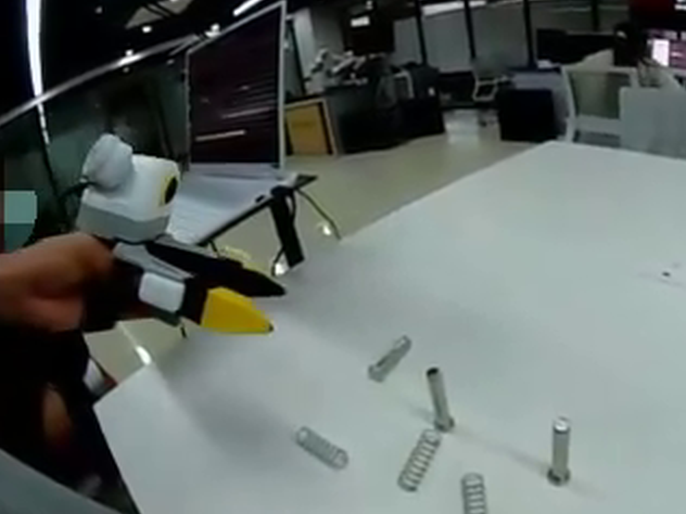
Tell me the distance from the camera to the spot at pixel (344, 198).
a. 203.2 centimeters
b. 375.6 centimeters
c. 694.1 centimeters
b. 375.6 centimeters
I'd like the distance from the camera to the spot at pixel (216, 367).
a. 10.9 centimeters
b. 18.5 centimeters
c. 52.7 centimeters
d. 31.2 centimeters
c. 52.7 centimeters
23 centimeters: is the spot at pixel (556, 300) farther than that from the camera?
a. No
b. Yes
b. Yes
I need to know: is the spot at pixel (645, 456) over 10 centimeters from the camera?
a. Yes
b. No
a. Yes
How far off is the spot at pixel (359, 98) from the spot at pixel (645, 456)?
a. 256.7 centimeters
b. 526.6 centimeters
b. 526.6 centimeters
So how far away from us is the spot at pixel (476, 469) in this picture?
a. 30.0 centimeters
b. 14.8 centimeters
a. 30.0 centimeters
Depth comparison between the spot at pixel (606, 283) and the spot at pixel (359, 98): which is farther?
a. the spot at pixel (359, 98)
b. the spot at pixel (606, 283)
a. the spot at pixel (359, 98)
